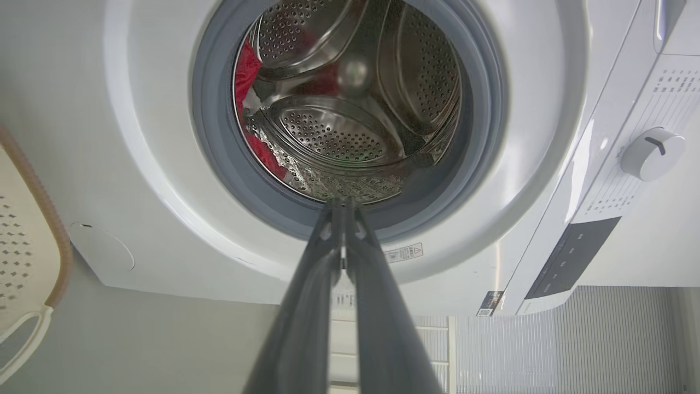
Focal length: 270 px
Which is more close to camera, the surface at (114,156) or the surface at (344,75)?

The surface at (114,156), I think.

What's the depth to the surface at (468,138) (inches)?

About 11.8 inches from the camera.

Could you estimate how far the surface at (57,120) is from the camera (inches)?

Roughly 12.1 inches.

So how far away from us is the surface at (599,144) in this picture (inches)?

Around 10.9 inches.

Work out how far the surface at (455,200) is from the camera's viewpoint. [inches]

About 13.5 inches from the camera.

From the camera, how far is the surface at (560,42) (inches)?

9.5 inches from the camera.

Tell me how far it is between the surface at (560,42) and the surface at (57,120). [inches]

Around 21.6 inches.

